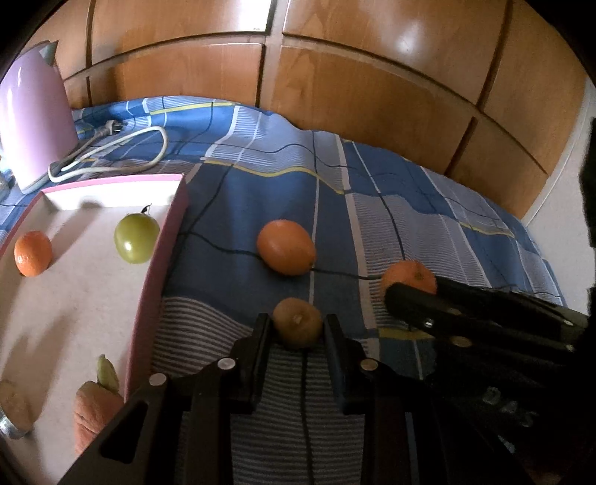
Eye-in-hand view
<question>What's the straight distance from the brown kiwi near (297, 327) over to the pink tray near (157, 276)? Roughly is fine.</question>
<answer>approx. 82mm</answer>
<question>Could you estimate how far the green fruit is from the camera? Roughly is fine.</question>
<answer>approx. 115mm</answer>
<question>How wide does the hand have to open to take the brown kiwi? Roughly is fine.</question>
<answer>approx. 26mm</answer>
